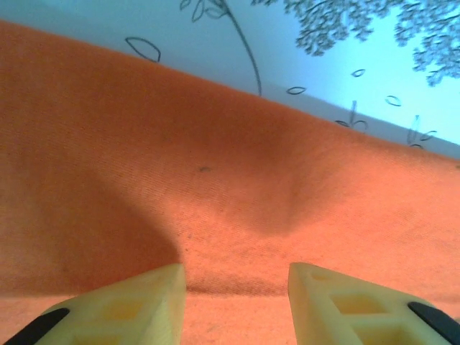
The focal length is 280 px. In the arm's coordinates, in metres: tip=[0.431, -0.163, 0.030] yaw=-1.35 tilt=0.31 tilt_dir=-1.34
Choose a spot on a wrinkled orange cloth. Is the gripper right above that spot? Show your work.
Wrinkled orange cloth: at (141, 165)
Going straight down, the gripper lands at: (227, 252)
Offset right in the picture ≈ -0.025 m
Offset up in the picture ≈ 0.039 m
Picture right, in the arm's axes = (cos(yaw), sin(yaw)) = (cos(-1.35), sin(-1.35)) = (0.219, -0.976)
Picture up, in the arm's axes = (-sin(yaw), cos(yaw)) = (0.976, 0.219)
Move = offset right * picture right + offset up * picture up = -0.025 * (0.219, -0.976) + 0.039 * (0.976, 0.219) = (0.033, 0.033) m
New position = tip + move = (0.431, -0.163) + (0.033, 0.033) = (0.464, -0.130) m
Length of the move = sqrt(0.033^2 + 0.033^2) = 0.047 m
Lined up (within 0.02 m)? 0.047 >= 0.02, so no
